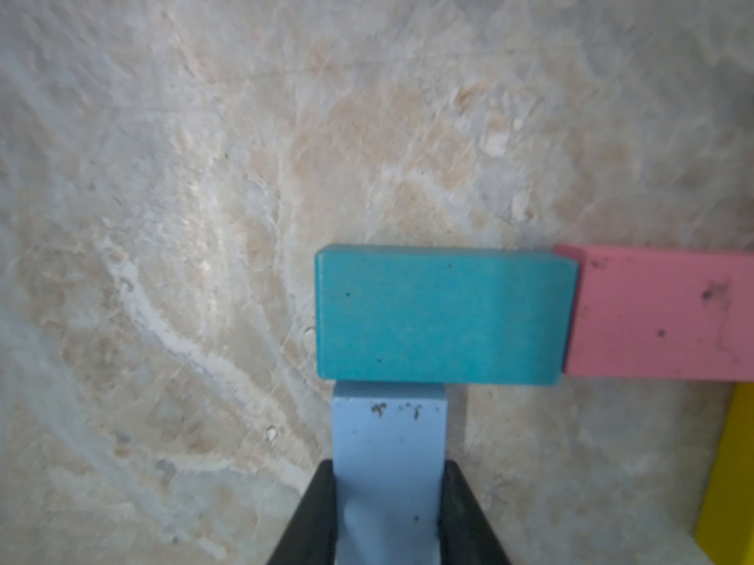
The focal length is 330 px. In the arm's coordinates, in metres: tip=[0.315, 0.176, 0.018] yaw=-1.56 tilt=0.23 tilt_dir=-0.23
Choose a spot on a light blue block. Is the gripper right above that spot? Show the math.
Light blue block: pixel (389, 440)
Spot straight below the gripper: (394, 479)
Gap right in the image ~ -0.002 m
Gap up in the image ~ 0.019 m
Image right, in the arm's axes = (cos(yaw), sin(yaw)) = (cos(-1.56), sin(-1.56)) = (0.011, -1.000)
Image up, in the arm's axes = (-sin(yaw), cos(yaw)) = (1.000, 0.011)
Move = gap right * image right + gap up * image up = -0.002 * (0.011, -1.000) + 0.019 * (1.000, 0.011) = (0.019, 0.002) m
Target = tip + move = (0.315, 0.176) + (0.019, 0.002) = (0.334, 0.178) m
Length of the move = sqrt(0.019**2 + 0.002**2) = 0.019 m
Lined up (within 0.02 m)? 0.019 < 0.02, so yes
